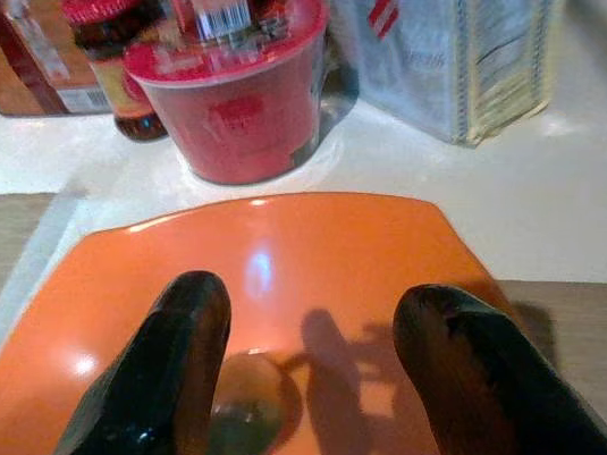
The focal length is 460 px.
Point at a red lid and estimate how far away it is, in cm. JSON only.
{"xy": [304, 25], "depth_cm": 25.3}
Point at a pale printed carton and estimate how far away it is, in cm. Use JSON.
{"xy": [469, 62], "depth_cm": 22.3}
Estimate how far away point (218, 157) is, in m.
0.29
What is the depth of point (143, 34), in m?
0.30
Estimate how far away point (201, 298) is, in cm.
8.5
